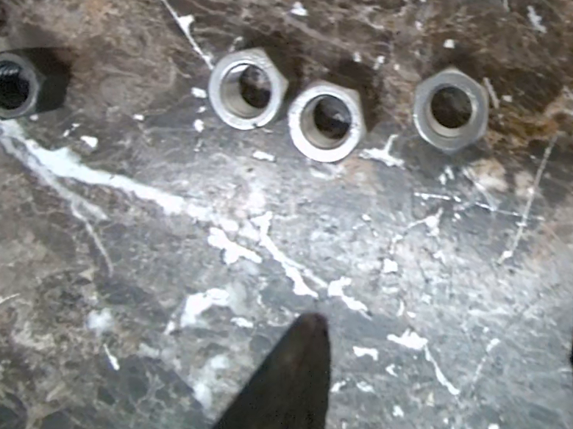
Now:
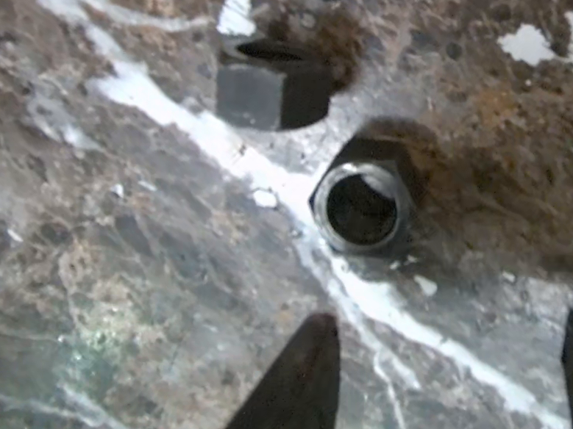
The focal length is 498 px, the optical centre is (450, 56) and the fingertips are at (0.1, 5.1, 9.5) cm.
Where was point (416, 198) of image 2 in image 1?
[62, 79]
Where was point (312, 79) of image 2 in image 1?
out of view
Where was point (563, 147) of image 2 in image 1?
[144, 19]
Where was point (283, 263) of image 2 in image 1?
out of view
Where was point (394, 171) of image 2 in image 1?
[22, 55]
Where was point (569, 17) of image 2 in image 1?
out of view
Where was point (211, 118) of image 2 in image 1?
out of view
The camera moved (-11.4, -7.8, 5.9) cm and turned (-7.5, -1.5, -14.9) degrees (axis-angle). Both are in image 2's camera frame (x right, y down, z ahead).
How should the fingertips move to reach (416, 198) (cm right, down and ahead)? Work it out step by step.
Match in image 1: (62, 79)
Lens distortion: small
With the camera's turn undone = (62, 79) rotated by (7.5, 1.5, 14.9) degrees = (92, -84)
Parallax in x = 92 - 416 = -324 px
Pixels from centre = 92 - 450 = -358 px
Depth = (focal length * move right - pixels from centre * move ahead) / parallax = (498 * (-11.4) - (-358) * 5.9) / (-324) = (-5677.2 - (-2112.2)) / (-324) = -3565 / (-324) = 11.0 cm
Right of the camera: about -0.7 cm
Down from the camera: about 2.9 cm
Offset = (right, down, depth) - fingertips = (-0.7, 2.9, 11.0) - (0.1, 5.1, 9.5) = (-0.8, -2.2, 1.5) cm
Is that point where the fingertips would close? no
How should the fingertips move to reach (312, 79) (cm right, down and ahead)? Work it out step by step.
Match in image 1: out of view, so can't triangulate
Depth: about 9.5 cm
Right of the camera = (x - centre x) * depth / focal length = (312 - 450) * 9.5 / 498 = -2.6 cm
Down from the camera = (y - centre y) * depth / focal length = (79 - 56) * 9.5 / 498 = 0.4 cm
Offset = (right, down, depth) - fingertips = (-2.6, 0.4, 9.5) - (0.1, 5.1, 9.5) = (-2.7, -4.7, 0.0) cm
Is that point where the fingertips would close? no
